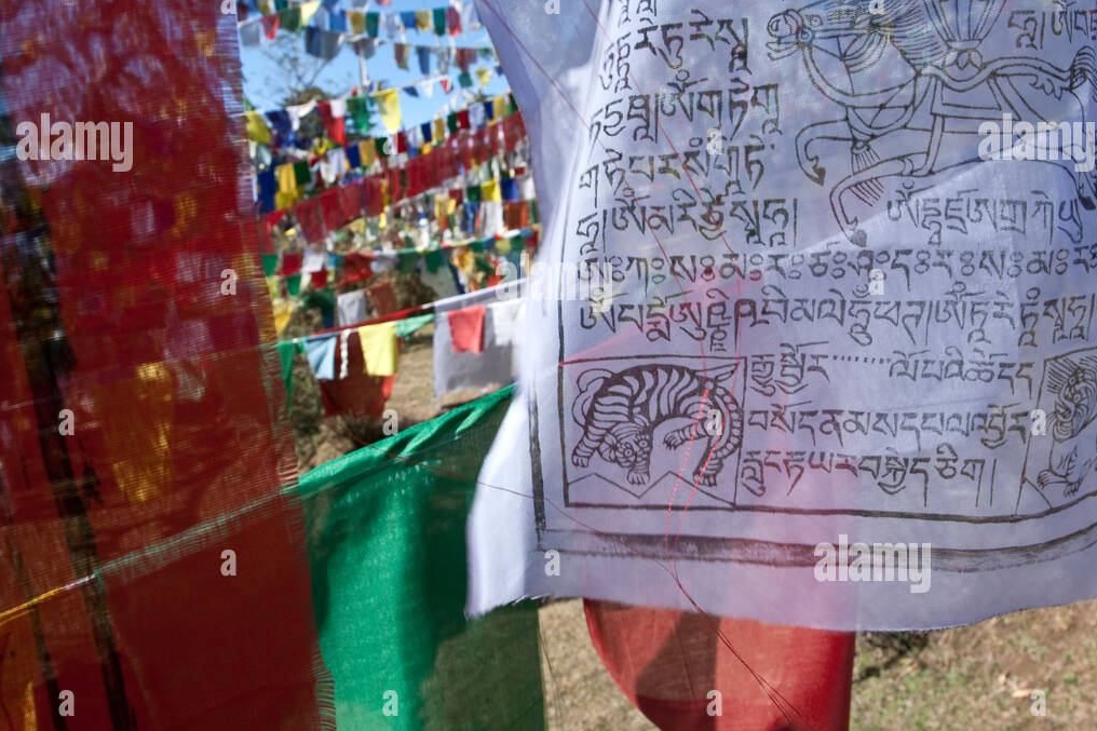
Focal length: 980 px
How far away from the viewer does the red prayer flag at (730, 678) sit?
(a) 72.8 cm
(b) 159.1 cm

(a) 72.8 cm

